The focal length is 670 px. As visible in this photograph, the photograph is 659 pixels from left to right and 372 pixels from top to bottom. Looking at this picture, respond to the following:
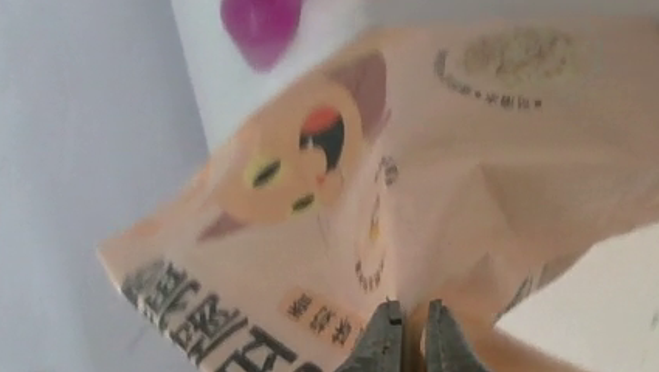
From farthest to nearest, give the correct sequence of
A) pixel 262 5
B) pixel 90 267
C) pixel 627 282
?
1. pixel 90 267
2. pixel 262 5
3. pixel 627 282

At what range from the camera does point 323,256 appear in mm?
195

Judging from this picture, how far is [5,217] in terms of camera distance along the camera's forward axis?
29.50 inches

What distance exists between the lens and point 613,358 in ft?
0.93

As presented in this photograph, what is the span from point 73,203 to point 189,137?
0.496 feet

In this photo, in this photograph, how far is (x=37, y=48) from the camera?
2.584 feet

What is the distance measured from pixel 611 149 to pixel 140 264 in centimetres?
15.7

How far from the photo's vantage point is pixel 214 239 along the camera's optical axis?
224 mm

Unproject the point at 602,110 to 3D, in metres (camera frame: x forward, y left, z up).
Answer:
(0.195, -0.083, 0.023)

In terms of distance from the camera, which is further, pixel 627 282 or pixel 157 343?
pixel 157 343

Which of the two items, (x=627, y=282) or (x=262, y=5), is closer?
(x=627, y=282)

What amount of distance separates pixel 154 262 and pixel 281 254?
52mm

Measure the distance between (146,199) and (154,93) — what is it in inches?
4.94

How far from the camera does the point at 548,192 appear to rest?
0.17m

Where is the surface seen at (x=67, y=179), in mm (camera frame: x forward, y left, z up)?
(780, 283, 5)

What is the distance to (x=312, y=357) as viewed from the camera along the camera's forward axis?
6.71 inches

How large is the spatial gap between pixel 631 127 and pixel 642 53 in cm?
4.1

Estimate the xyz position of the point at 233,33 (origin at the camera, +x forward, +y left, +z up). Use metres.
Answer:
(0.530, 0.070, 0.114)

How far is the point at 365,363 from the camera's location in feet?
0.34

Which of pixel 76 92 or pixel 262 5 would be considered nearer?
pixel 262 5

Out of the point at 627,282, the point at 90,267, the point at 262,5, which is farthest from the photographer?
the point at 90,267

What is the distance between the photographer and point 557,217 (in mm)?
172

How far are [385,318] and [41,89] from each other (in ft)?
2.43
